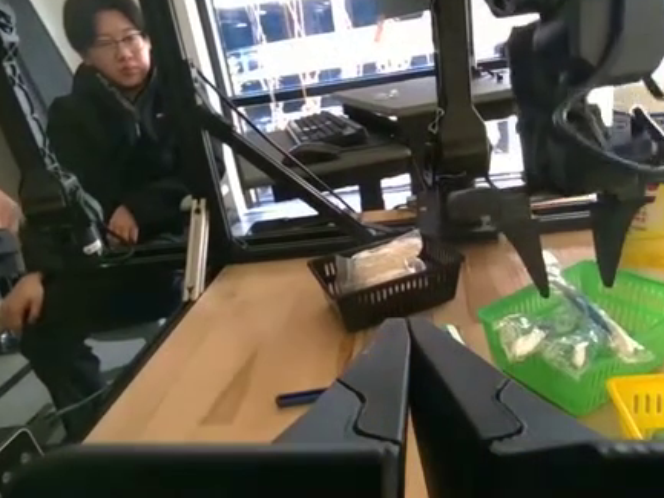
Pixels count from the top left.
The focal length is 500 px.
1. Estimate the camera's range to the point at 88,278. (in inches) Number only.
33.7
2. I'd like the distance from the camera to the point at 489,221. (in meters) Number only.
0.378
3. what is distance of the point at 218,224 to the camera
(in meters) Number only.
0.756
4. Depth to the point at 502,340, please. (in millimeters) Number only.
339
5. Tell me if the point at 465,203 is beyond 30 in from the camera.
No
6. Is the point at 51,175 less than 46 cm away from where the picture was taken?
No
